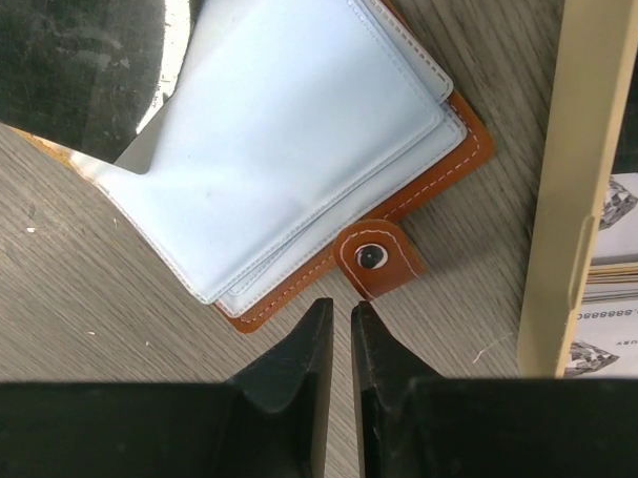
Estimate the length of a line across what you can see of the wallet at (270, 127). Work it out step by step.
Actual size ≈ 8.6 cm
Edge pixels: (190, 39), (410, 279)
Size in the image = √((410 − 190)² + (279 − 39)²) = 326 px
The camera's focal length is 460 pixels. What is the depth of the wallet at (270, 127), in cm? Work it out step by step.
Depth = focal length × actual size / size in the image = 460 × 8.6 / 326 = 12.1 cm
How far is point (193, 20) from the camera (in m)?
0.109
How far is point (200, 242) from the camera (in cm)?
14.0
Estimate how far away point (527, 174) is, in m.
0.135
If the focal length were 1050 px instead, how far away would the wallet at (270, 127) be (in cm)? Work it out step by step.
Depth = focal length × actual size / size in the image = 1050 × 8.6 / 326 = 27.7 cm
